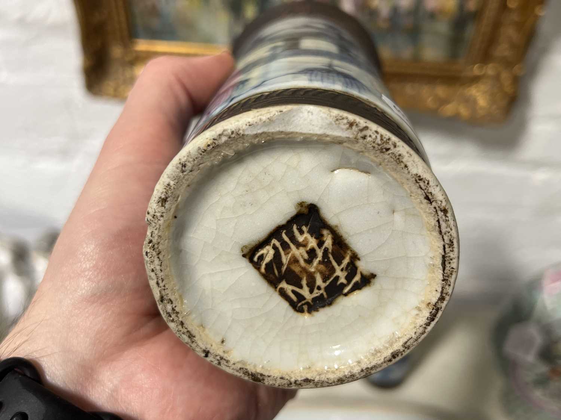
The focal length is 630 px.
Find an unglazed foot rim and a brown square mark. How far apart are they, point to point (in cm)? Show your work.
Unglazed foot rim: pixel (362, 291), depth: about 19.8 cm
Brown square mark: pixel (308, 261), depth: about 19.5 cm
Offset across the image: about 2.0 cm
Depth offset = 19.8 - 19.5 = 0.3 cm
Total distance = sqrt(offset across the image^2 + depth offset^2) = sqrt(2.0^2 + 0.3^2) = 2.0 cm
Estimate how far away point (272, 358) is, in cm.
19.8
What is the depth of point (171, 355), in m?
0.24
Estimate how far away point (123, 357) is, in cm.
23.9
